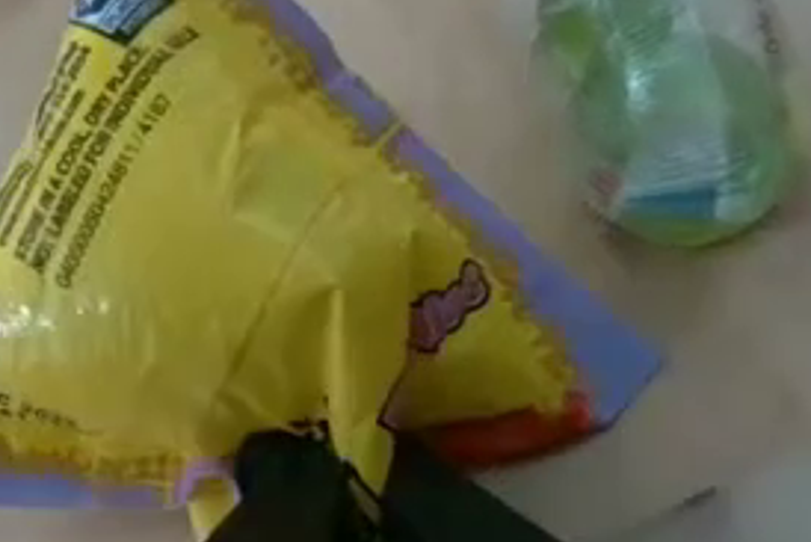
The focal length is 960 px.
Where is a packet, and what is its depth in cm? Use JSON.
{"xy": [235, 273], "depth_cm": 9.2}
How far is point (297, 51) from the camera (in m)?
0.098
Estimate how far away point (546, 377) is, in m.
0.095
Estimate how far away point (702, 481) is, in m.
0.092
